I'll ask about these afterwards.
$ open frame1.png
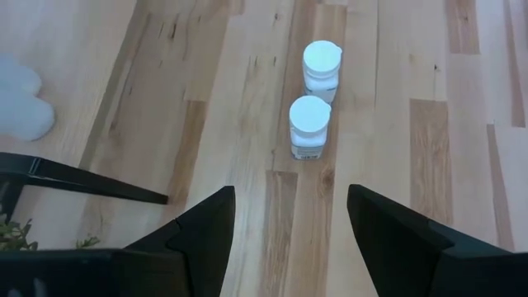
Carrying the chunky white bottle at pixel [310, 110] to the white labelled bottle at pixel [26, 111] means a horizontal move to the left in the frame.
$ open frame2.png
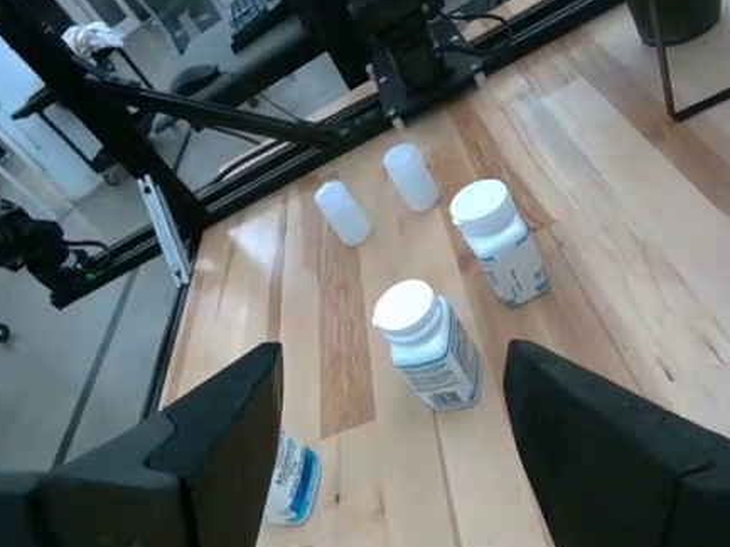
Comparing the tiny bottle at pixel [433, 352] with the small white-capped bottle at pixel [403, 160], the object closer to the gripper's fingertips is the tiny bottle.
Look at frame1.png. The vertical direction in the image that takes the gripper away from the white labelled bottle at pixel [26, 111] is down.
